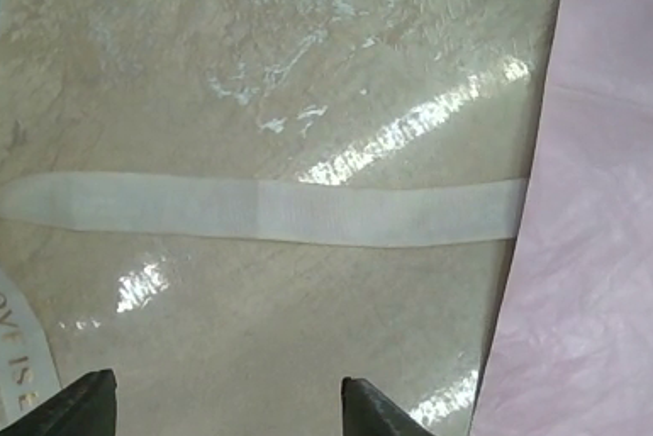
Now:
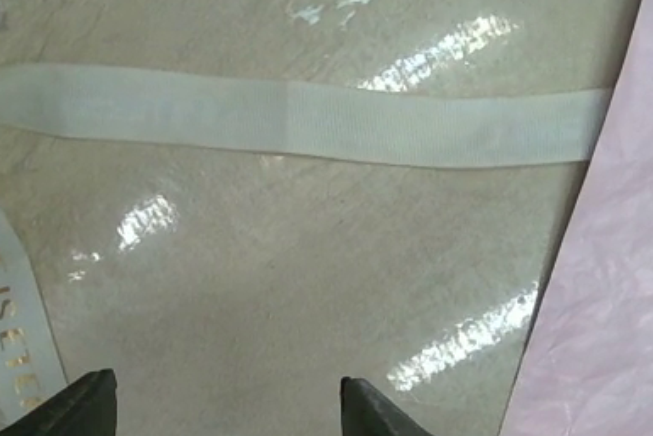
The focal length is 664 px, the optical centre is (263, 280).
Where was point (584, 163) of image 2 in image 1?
[509, 242]
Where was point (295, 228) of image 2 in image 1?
[269, 301]
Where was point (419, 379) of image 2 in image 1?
hidden
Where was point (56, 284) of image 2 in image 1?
[67, 353]
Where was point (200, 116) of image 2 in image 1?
[187, 210]
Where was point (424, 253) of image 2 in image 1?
[378, 319]
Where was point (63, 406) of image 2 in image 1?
on the gripper
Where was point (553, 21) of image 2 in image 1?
[476, 124]
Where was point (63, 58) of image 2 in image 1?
[72, 165]
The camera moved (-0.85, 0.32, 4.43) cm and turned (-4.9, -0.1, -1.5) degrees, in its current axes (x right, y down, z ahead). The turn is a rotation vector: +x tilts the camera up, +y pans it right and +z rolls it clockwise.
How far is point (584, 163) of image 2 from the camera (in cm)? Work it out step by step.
In image 1: (509, 242)
Lens distortion: small
Corrected for the turn = (509, 242) rotated by (4.9, 0.1, 1.5) degrees = (514, 191)
Disparity in x = 514 - 584 = -70 px
Pixels from centre = 514 - 263 = 251 px
Depth = (focal length * move right - pixels from centre * move ahead) / disparity = (664 * (-0.85) - 251 * 4.43) / (-70) = (-564.4 - 1111.93) / (-70) = -1676.33 / (-70) = 23.9 cm
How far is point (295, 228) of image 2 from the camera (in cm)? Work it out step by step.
In image 1: (269, 301)
Lens distortion: small
Corrected for the turn = (269, 301) rotated by (4.9, 0.1, 1.5) degrees = (270, 244)
Disparity in x = 270 - 295 = -25 px
Pixels from centre = 270 - 263 = 7 px
Depth = (focal length * move right - pixels from centre * move ahead) / disparity = (664 * (-0.85) - 7 * 4.43) / (-25) = (-564.4 - 31.01) / (-25) = -595.41 / (-25) = 23.8 cm
